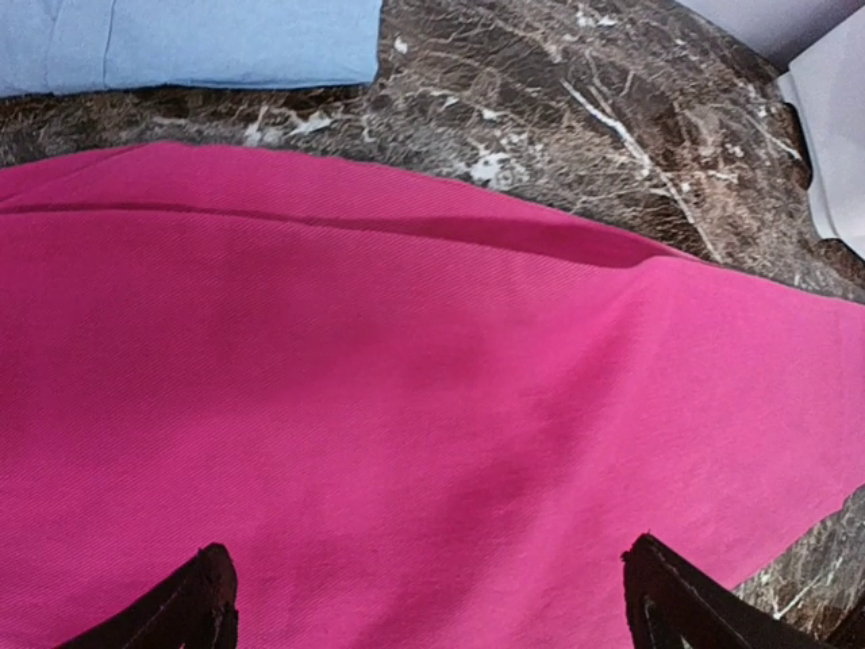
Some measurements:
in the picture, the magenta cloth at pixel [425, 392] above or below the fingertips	Above.
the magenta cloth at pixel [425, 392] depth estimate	18.9 centimetres.
